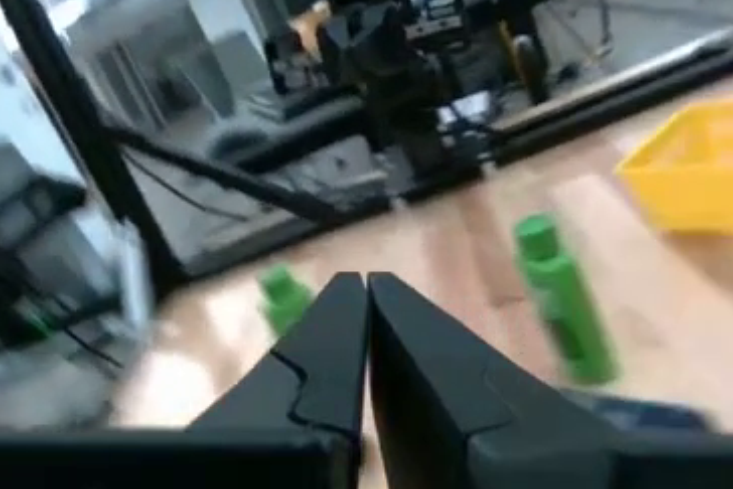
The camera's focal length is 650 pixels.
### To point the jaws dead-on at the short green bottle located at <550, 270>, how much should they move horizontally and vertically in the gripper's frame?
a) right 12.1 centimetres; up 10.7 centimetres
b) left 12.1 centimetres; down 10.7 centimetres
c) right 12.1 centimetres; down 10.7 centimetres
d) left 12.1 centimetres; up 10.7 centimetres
c) right 12.1 centimetres; down 10.7 centimetres

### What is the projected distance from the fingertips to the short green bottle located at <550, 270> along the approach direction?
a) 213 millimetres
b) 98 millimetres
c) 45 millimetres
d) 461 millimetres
a) 213 millimetres

